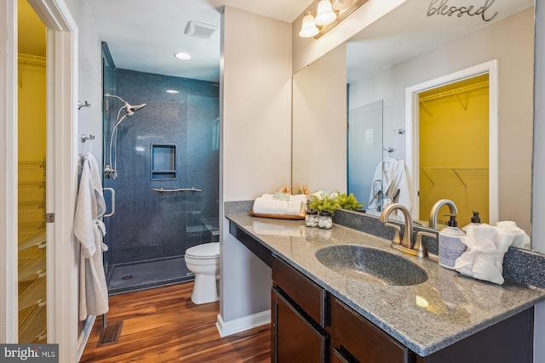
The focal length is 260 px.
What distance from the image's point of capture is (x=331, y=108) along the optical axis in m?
1.91

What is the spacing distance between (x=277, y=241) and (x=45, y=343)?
151 centimetres

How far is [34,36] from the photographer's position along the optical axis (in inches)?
80.5

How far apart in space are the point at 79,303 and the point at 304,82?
7.29ft

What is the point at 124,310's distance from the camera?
7.45ft

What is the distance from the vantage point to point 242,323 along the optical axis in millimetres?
2004

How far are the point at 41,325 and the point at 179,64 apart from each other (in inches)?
105

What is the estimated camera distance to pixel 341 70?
1.75 m

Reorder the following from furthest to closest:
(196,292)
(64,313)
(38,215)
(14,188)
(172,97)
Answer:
(172,97) → (196,292) → (38,215) → (64,313) → (14,188)

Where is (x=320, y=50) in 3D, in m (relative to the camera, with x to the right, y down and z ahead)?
(0.35, -0.95, 1.90)

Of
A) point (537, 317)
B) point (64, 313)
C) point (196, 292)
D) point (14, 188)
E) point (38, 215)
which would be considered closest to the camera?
point (537, 317)

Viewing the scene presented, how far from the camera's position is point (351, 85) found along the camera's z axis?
1684 mm

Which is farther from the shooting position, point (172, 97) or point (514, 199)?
point (172, 97)

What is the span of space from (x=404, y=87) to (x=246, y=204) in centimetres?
130

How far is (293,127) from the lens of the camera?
221 cm

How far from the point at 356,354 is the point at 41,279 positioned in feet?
6.81

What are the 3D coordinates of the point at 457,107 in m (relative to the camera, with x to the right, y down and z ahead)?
(0.79, -0.31, 1.12)

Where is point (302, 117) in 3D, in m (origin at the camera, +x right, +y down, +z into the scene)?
(0.25, -0.52, 2.14)

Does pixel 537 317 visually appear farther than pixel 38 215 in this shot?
No

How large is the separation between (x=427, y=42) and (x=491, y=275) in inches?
40.3

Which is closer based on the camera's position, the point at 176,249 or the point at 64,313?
the point at 64,313

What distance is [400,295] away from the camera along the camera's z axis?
781 mm

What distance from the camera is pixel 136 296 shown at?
2.53 m
